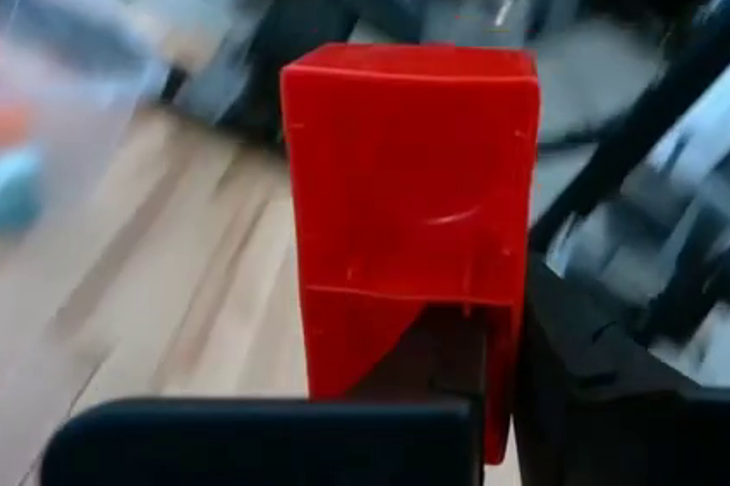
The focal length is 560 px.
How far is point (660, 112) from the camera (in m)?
0.566
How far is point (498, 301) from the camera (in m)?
0.081
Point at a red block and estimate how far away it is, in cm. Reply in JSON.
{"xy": [411, 117], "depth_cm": 7.5}
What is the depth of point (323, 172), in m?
0.079
